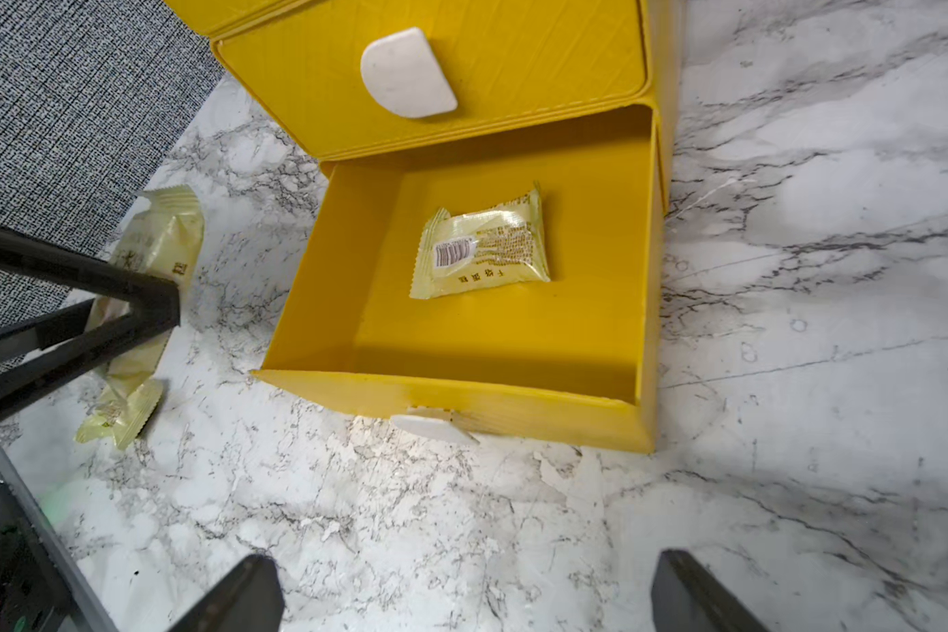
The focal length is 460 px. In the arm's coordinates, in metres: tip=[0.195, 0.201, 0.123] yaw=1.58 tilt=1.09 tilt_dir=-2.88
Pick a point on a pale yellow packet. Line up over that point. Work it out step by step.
Pale yellow packet: pixel (479, 251)
Where the gripper would land: (592, 609)
Error right in the picture ≈ -0.033 m
Error up in the picture ≈ 0.158 m
Picture right, in the arm's axes = (cos(yaw), sin(yaw)) = (cos(1.58), sin(1.58)) = (-0.009, 1.000)
Picture up, in the arm's axes = (-sin(yaw), cos(yaw)) = (-1.000, -0.009)
Move = error right * picture right + error up * picture up = -0.033 * (-0.009, 1.000) + 0.158 * (-1.000, -0.009) = (-0.158, -0.034) m
Goal = tip + move = (0.195, 0.201) + (-0.158, -0.034) = (0.037, 0.167) m
Length of the move = sqrt((-0.158)^2 + (-0.034)^2) = 0.162 m
Lined up before moving (within 0.02 m)? 0.162 >= 0.02, so no
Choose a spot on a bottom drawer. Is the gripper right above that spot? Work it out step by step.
Bottom drawer: pixel (533, 359)
Where the gripper would land: (592, 609)
Error right in the picture ≈ -0.015 m
Error up in the picture ≈ 0.106 m
Picture right, in the arm's axes = (cos(yaw), sin(yaw)) = (cos(1.58), sin(1.58)) = (-0.009, 1.000)
Picture up, in the arm's axes = (-sin(yaw), cos(yaw)) = (-1.000, -0.009)
Move = error right * picture right + error up * picture up = -0.015 * (-0.009, 1.000) + 0.106 * (-1.000, -0.009) = (-0.106, -0.016) m
Goal = tip + move = (0.195, 0.201) + (-0.106, -0.016) = (0.089, 0.185) m
Length of the move = sqrt((-0.106)^2 + (-0.016)^2) = 0.107 m
Lined up (within 0.02 m)? 0.107 >= 0.02, so no
